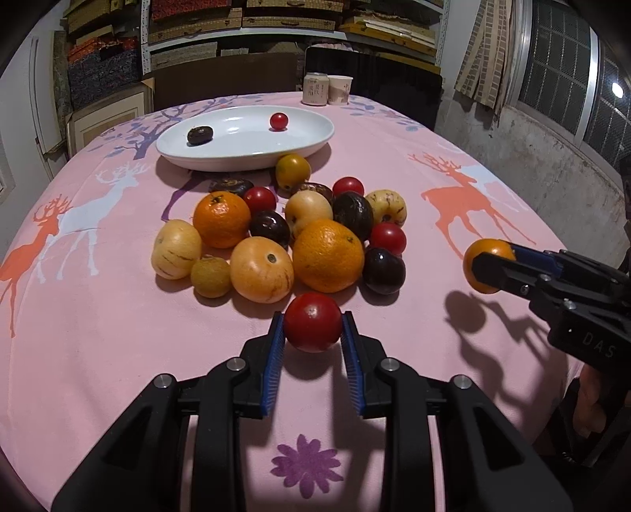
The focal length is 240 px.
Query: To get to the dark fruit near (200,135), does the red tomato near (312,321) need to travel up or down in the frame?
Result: Up.
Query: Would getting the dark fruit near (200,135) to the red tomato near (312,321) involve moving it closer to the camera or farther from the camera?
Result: Closer.
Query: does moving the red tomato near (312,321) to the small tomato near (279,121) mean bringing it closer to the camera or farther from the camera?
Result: Farther.
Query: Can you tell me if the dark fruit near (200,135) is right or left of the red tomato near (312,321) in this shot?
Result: Left.
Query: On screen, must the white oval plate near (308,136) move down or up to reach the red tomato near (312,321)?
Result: Down.
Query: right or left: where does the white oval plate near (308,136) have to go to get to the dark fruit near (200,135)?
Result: Left.
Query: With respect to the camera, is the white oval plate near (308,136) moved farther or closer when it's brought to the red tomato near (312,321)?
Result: Closer.
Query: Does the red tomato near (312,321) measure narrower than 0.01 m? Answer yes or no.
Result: No.
